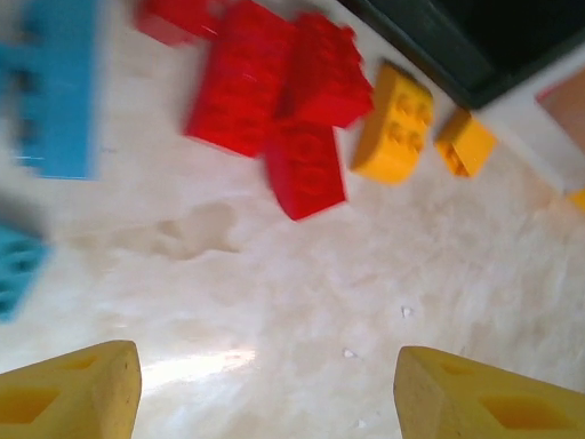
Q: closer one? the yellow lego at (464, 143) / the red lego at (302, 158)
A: the red lego
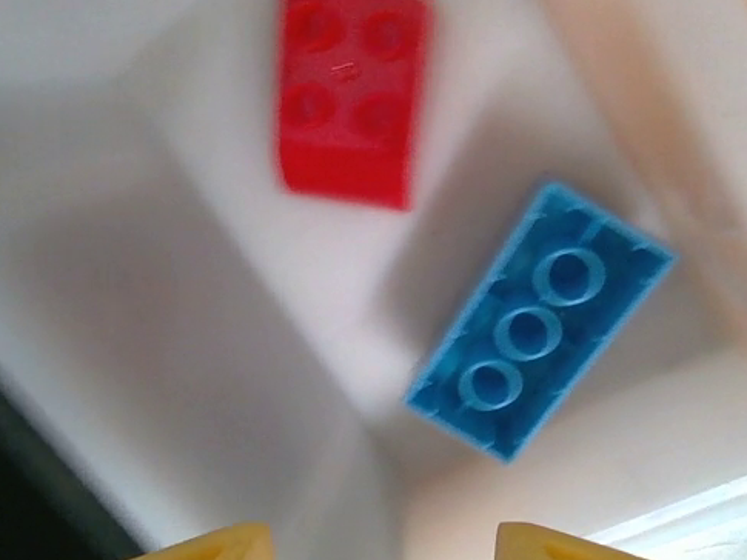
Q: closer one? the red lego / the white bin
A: the red lego
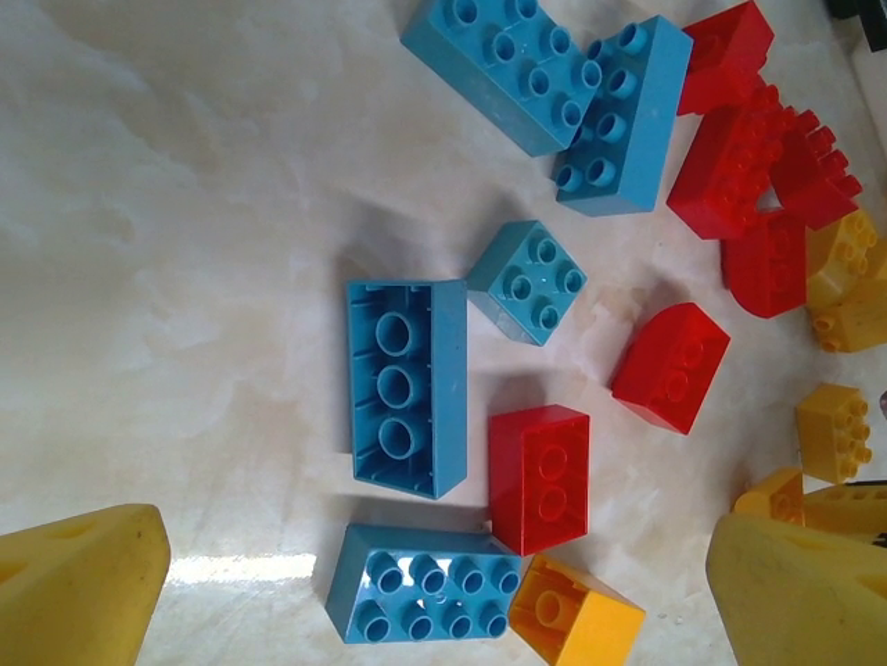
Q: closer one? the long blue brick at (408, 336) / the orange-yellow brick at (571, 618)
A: the long blue brick
